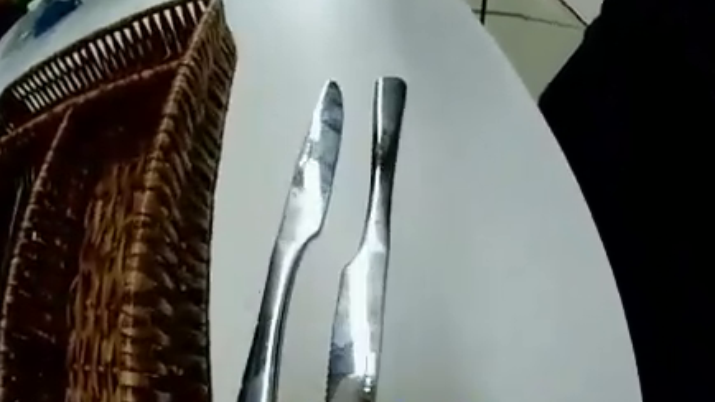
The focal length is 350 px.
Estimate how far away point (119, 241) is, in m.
0.149
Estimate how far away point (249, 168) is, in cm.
17.2
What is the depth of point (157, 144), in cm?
11.4
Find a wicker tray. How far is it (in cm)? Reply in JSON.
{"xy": [88, 243], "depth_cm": 14.8}
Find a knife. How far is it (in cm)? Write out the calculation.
Pixel: (356, 346)
Edge pixels: (338, 296), (382, 300)
Apparent size = sqrt((382 - 338)^2 + (300 - 296)^2) = 44 px
True size ≈ 1.8 cm
Depth = focal length * true size / apparent size = 350 * 1.8 / 44 = 14.3 cm
